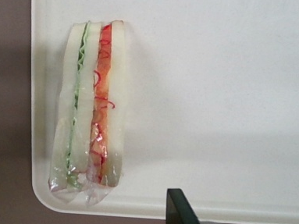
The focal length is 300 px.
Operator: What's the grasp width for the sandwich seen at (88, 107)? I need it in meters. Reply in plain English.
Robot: The sandwich seen at (88, 107) is roughly 0.052 meters across.
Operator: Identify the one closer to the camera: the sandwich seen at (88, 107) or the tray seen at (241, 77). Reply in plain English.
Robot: Comparing the sandwich seen at (88, 107) with the tray seen at (241, 77), the nearer to the camera is the sandwich.
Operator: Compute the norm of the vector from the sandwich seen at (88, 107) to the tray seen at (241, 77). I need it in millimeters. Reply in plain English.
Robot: The straight-line distance between the sandwich seen at (88, 107) and the tray seen at (241, 77) is 155 millimeters.
